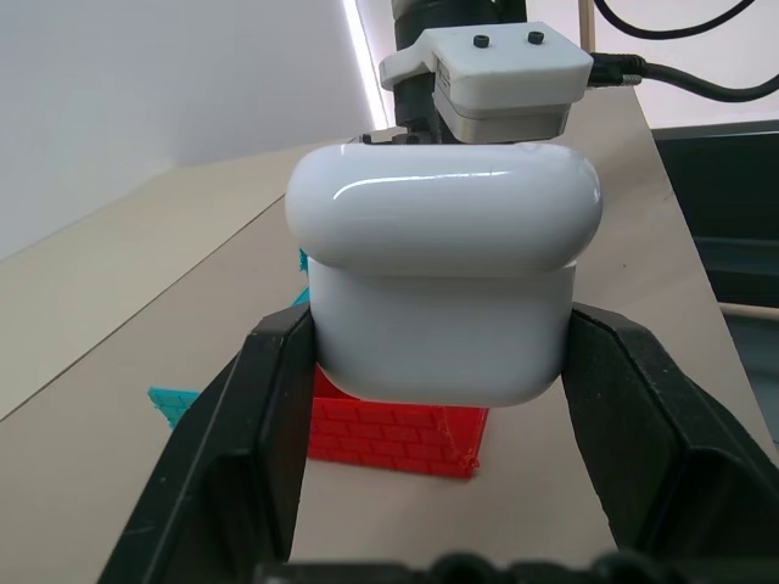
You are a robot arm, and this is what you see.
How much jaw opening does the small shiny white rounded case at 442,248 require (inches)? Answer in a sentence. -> A gripper closing on the small shiny white rounded case at 442,248 needs an opening of about 1.9 in.
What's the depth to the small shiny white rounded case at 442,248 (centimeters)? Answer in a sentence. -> From where the picture was taken, the small shiny white rounded case at 442,248 is about 7.5 cm away.
